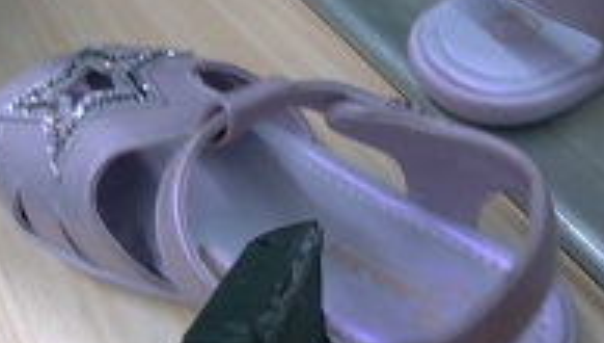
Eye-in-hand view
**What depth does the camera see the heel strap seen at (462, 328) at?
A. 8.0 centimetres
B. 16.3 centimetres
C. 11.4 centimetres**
C

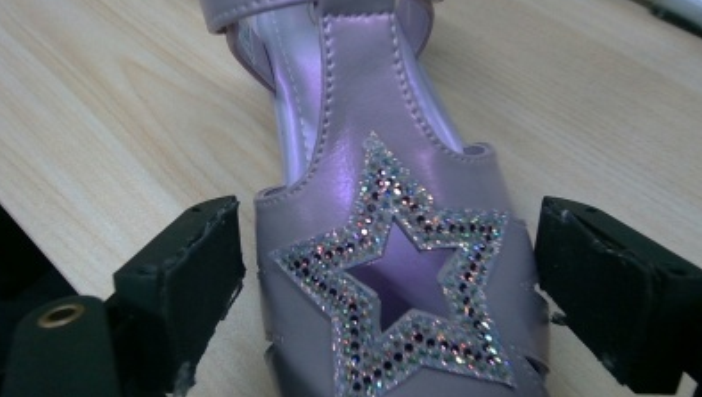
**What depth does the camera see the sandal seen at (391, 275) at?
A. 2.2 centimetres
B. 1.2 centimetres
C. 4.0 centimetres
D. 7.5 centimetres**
D

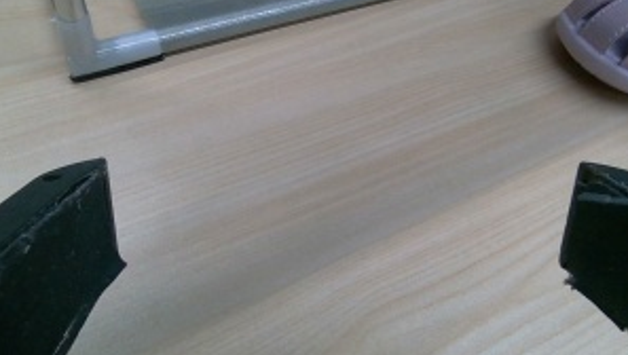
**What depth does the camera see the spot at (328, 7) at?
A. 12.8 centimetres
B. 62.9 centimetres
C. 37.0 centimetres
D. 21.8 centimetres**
D

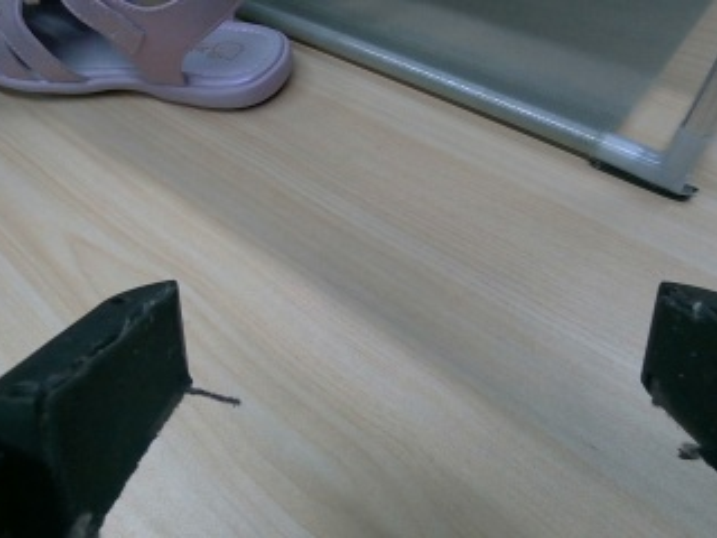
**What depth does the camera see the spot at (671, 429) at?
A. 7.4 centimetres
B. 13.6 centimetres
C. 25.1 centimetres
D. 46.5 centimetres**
B

